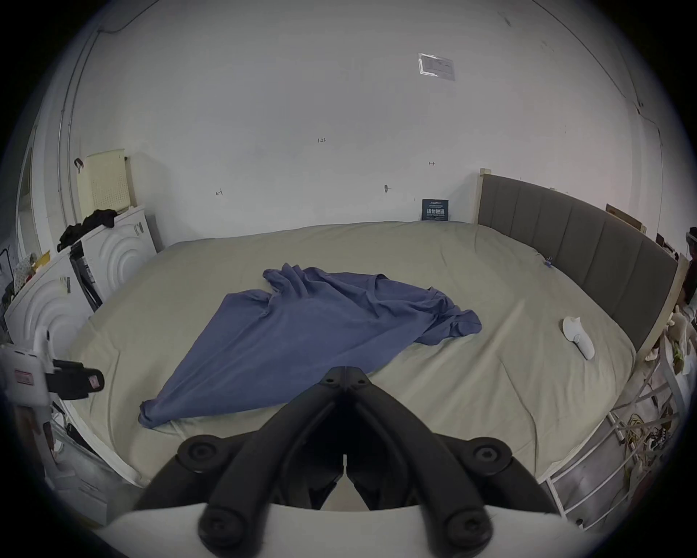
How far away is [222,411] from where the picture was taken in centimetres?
25.0

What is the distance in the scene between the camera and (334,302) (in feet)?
1.510

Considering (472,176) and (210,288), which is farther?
(472,176)

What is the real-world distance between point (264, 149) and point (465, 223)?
3.989 feet

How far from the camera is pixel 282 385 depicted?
0.296m

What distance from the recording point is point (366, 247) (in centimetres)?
77.2

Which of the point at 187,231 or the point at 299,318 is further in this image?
the point at 187,231

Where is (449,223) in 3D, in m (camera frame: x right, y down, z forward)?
(0.561, -0.310, 1.038)

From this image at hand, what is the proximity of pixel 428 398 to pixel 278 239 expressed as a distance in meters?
0.877

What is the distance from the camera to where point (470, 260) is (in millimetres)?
637

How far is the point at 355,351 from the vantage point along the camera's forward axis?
340 millimetres

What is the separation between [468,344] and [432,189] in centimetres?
100.2

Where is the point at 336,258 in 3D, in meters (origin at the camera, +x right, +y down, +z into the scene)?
(-0.040, -0.071, 0.699)

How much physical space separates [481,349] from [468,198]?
1108mm

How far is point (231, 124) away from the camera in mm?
815

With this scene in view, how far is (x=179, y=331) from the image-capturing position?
40.3 cm

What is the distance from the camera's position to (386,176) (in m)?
1.034

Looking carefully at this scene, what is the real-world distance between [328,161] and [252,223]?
1.862ft

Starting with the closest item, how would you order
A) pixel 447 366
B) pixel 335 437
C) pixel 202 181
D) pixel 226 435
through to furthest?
pixel 335 437, pixel 226 435, pixel 447 366, pixel 202 181

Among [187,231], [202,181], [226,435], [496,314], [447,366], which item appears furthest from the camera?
[187,231]

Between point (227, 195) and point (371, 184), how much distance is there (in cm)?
84.4

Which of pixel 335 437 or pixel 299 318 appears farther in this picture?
pixel 299 318

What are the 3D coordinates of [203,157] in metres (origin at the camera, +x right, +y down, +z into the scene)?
(-0.860, -0.723, 0.888)
